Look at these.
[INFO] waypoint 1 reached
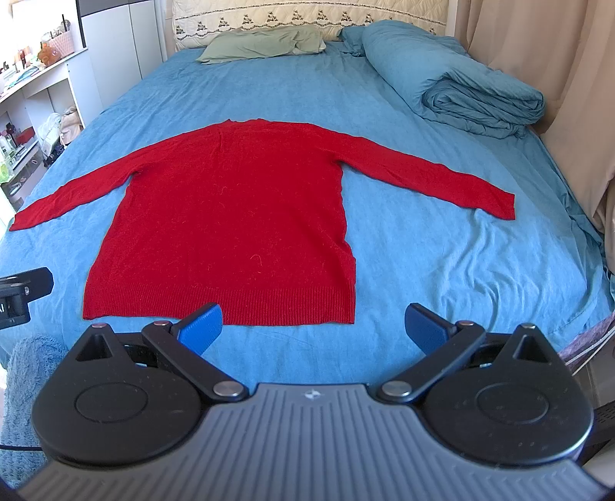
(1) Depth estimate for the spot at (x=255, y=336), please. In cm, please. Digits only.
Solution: 24.4
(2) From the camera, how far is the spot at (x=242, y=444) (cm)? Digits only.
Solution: 4.2
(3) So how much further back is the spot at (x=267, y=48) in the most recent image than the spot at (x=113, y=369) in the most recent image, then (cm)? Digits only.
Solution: 83.0
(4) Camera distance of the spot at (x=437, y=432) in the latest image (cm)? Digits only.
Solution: 4.3
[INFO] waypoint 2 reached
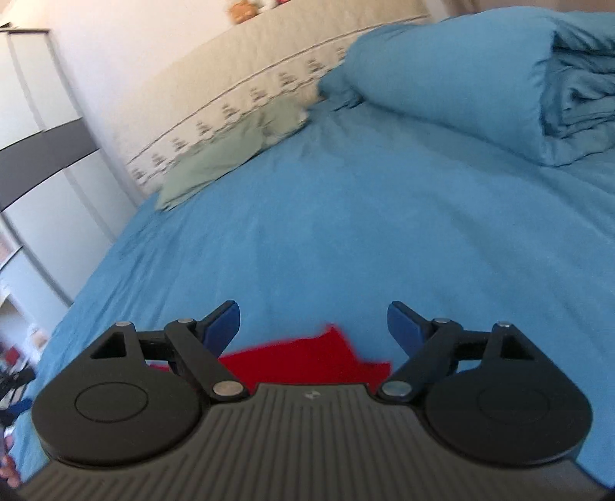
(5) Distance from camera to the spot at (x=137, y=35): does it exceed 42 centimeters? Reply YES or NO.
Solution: YES
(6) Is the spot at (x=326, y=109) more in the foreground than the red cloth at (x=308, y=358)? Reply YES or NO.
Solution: NO
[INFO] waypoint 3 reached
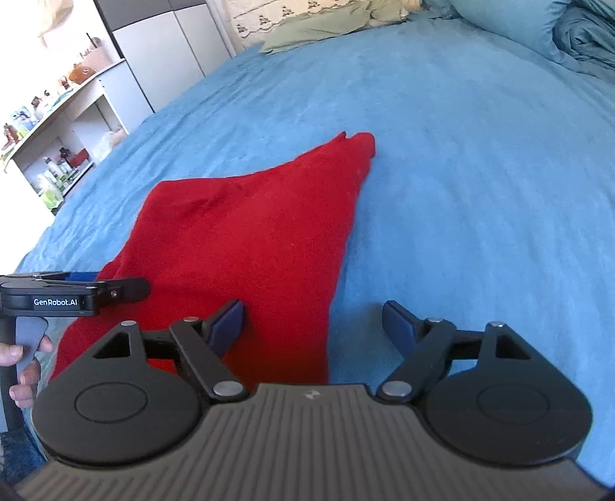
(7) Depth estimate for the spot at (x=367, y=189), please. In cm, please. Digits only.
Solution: 19.8
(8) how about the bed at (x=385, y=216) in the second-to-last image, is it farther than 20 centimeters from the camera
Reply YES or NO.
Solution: YES
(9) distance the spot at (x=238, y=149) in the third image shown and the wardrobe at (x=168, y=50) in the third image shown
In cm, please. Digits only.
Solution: 123.2
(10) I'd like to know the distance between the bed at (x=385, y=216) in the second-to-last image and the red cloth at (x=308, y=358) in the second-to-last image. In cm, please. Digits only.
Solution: 18.3
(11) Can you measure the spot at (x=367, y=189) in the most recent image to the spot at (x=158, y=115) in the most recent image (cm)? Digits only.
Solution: 87.0
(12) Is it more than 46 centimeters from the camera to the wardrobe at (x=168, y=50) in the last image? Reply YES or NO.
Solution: YES
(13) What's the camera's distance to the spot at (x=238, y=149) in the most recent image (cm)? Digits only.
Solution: 33.9
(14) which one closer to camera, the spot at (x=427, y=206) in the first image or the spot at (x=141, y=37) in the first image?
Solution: spot at (x=427, y=206) in the first image
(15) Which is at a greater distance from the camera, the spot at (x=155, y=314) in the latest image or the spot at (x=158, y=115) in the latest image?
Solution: spot at (x=158, y=115) in the latest image
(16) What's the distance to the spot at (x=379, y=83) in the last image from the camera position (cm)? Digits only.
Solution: 37.5
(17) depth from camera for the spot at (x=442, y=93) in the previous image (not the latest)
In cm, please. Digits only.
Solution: 41.1
